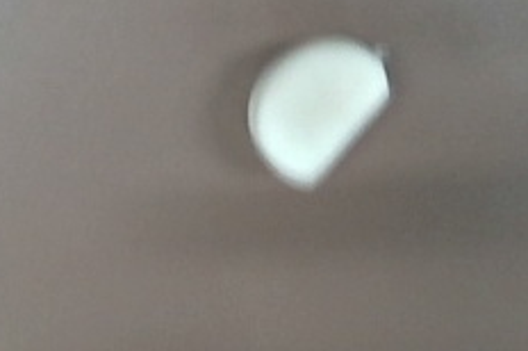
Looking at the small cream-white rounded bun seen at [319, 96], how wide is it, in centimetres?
6.4 centimetres
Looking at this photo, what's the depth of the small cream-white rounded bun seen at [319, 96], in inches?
14.7 inches
